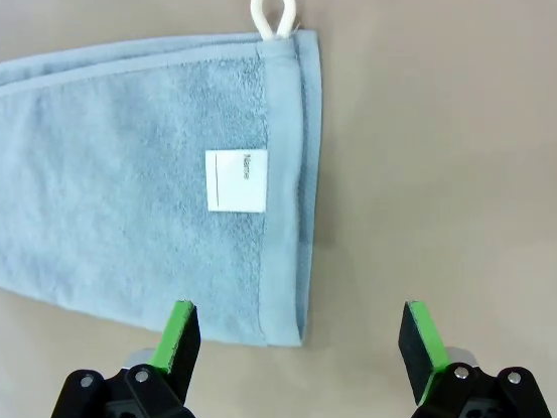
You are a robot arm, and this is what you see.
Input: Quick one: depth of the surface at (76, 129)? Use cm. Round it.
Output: 21
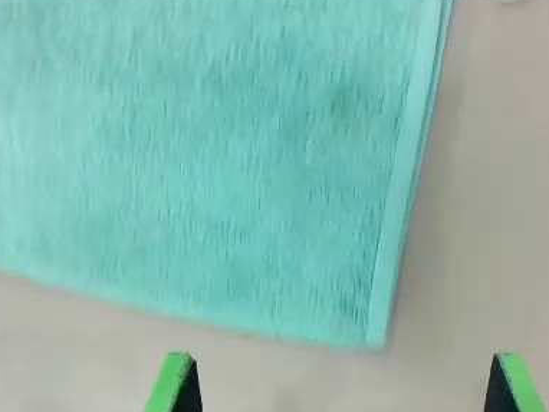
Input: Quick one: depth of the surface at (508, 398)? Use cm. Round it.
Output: 11
